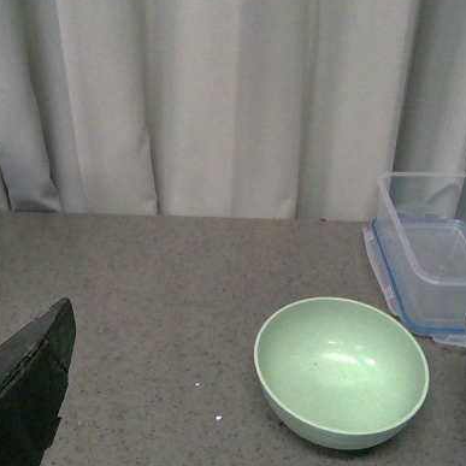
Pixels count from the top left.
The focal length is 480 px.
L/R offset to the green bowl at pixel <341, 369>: Right 97 mm.
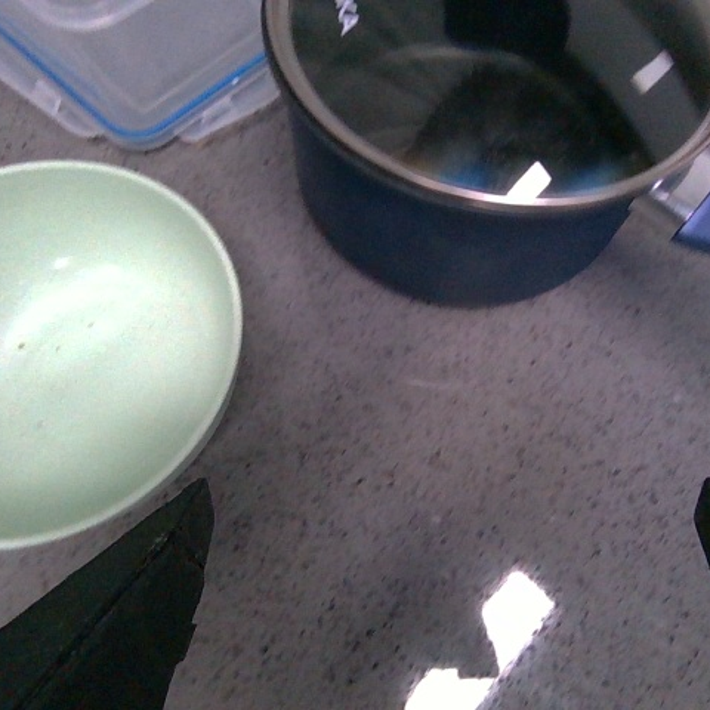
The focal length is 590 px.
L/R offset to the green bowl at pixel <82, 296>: Left 138 mm.
